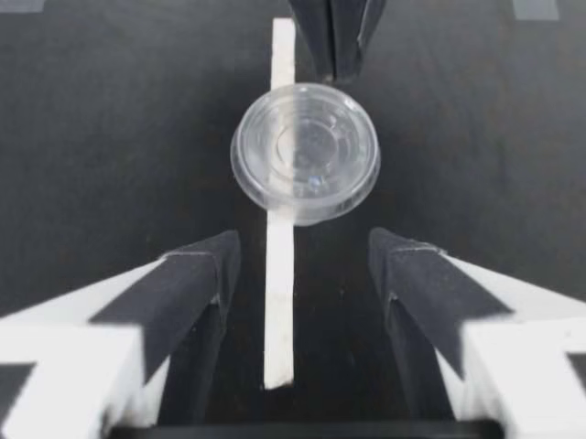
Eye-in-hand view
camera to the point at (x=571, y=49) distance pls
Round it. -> about 23 cm
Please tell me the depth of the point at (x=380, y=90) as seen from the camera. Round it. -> about 22 cm
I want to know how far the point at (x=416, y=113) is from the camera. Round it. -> about 22 cm
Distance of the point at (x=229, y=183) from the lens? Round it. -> about 20 cm
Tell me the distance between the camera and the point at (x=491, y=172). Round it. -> about 21 cm
